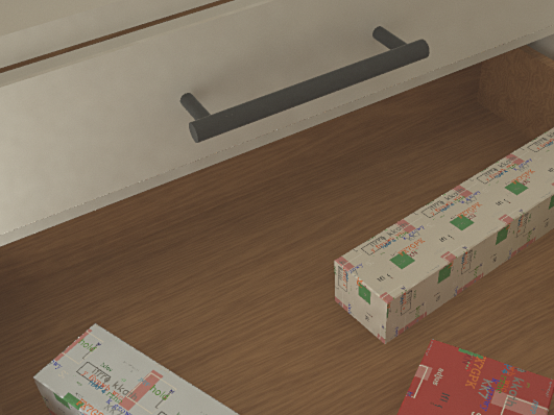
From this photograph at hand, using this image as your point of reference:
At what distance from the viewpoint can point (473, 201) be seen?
1.591 feet

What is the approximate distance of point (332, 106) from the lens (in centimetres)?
46.3

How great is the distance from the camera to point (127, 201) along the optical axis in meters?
0.512

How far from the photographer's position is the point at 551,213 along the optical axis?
0.500 m

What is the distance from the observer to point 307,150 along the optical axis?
1.869ft

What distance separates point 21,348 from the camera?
465 millimetres

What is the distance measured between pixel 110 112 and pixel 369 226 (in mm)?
215

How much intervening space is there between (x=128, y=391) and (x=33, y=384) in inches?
3.51

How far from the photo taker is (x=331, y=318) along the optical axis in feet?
1.535

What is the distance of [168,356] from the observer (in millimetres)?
453

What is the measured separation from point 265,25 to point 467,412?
8.93 inches

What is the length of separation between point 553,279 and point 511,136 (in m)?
0.155

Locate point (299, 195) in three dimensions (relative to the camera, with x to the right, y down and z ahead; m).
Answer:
(0.017, -0.009, 0.559)

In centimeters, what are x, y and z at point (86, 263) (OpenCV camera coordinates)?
(-13.1, 3.8, 51.9)

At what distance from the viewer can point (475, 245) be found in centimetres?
45.6

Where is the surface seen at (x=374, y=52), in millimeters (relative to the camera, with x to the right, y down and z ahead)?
(58, -92, 456)
